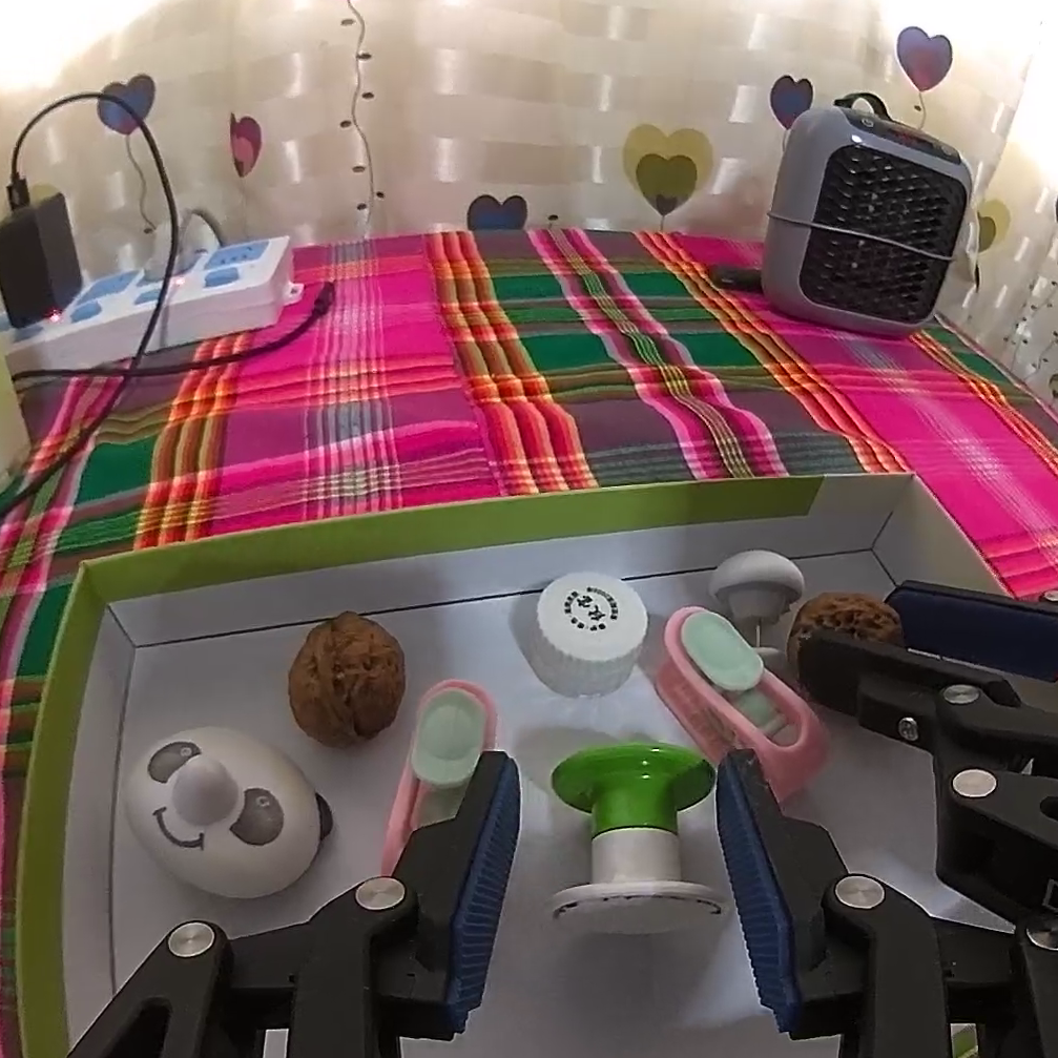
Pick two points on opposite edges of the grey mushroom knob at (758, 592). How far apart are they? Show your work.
Physical size ≈ 2.2 cm
Endpoints: (724, 561), (785, 616)
Apparent size = √((785 − 724)² + (616 − 561)²) = 82 px
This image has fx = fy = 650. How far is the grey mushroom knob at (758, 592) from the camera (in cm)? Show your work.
Depth = focal length × physical size ÷ apparent size = 650 × 2.2 ÷ 82 = 17.4 cm
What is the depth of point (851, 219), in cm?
28.5
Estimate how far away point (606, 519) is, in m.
0.163
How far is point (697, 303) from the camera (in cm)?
33.2
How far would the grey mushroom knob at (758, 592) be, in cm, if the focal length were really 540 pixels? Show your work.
Depth = focal length × physical size ÷ apparent size = 540 × 2.2 ÷ 82 = 14.5 cm
